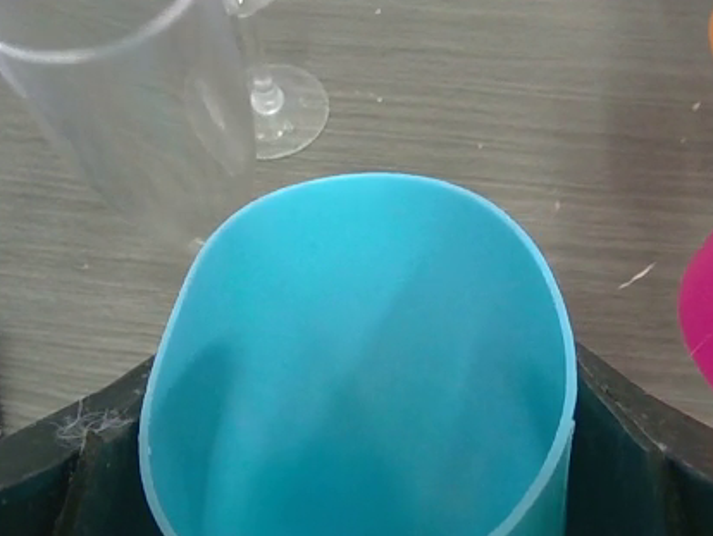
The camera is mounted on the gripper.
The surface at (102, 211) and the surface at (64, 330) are 7.0 cm apart.
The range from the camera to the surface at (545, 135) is 38.1 cm.
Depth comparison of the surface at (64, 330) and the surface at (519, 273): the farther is the surface at (64, 330).
